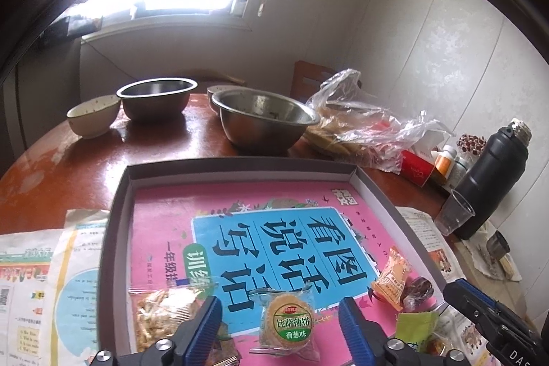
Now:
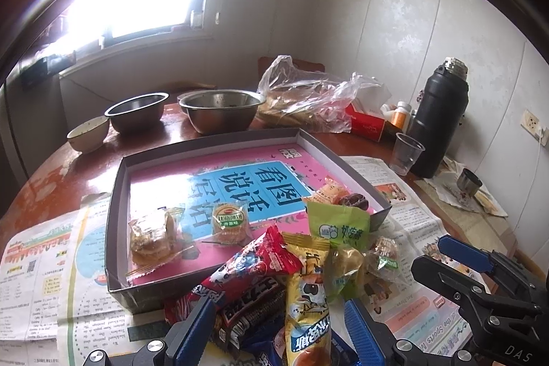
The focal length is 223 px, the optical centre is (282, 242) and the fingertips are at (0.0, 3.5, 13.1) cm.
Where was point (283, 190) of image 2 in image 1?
[343, 258]
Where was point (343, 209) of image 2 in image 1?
[424, 318]
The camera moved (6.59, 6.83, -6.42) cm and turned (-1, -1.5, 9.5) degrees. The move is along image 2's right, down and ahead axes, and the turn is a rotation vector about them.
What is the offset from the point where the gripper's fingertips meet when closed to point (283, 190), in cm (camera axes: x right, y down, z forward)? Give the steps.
Match in image 1: (343, 258)
Lens distortion: small
Corrected for the turn = (343, 258) rotated by (1, 1.5, -9.5) degrees = (351, 243)
Parallax in x = 351 − 283 = 68 px
Pixels from centre = 351 − 282 = 69 px
Depth = (focal length × move right − pixels from centre × move ahead) / parallax = (223 × 6.59 − 69 × (-6.42)) / 68 = (1469.57 − (-442.98)) / 68 = 1912.55 / 68 = 28.1 cm
Right of the camera ≈ 0.2 cm
Down from the camera ≈ -6.7 cm
Offset = (right, down, depth) − fingertips = (0.2, -6.7, 28.1) − (0.0, 3.5, 13.1) = (0.2, -10.2, 15.0) cm
Between the fingers? no
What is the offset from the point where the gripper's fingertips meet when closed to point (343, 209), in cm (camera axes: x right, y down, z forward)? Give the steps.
Match in image 1: (424, 318)
Lens distortion: too large to triangulate
Depth by eye ≈ 20.3 cm
Right of the camera ≈ 5.8 cm
Down from the camera ≈ -3.1 cm
Offset = (right, down, depth) − fingertips = (5.8, -3.1, 20.3) − (0.0, 3.5, 13.1) = (5.8, -6.6, 7.2) cm
Between the fingers? no
